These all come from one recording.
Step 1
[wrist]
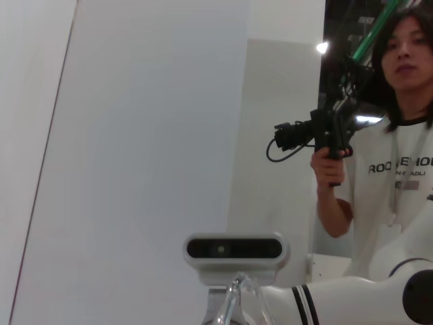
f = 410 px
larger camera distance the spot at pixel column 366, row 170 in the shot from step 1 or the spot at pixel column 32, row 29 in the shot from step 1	spot at pixel column 366, row 170 in the shot from step 1
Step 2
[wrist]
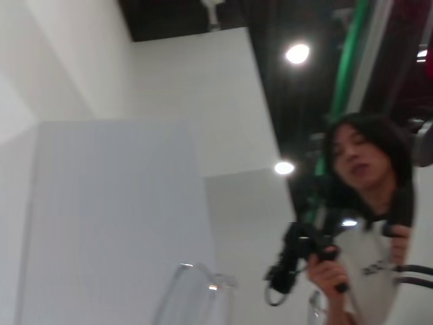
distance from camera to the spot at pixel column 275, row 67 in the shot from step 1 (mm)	2070
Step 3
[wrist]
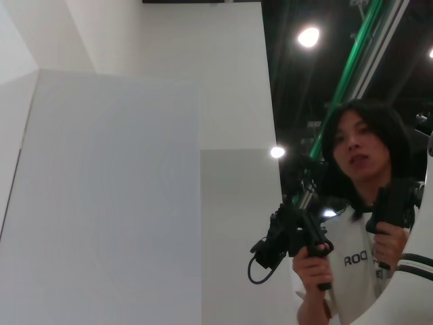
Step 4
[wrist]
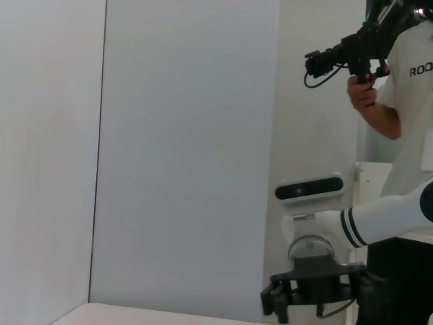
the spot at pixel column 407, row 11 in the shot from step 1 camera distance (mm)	1054
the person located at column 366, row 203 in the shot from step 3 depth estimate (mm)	1119
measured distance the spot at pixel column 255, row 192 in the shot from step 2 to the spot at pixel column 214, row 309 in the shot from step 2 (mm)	1326
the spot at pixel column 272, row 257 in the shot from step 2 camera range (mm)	1940
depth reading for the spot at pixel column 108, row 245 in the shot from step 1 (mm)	834
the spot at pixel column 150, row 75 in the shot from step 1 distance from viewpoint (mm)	914
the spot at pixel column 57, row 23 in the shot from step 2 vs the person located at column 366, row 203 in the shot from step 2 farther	spot at pixel column 57, row 23 in the shot from step 2
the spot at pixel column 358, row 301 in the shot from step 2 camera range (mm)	1074
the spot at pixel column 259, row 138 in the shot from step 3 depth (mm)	2178
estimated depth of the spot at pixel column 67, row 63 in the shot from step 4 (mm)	800
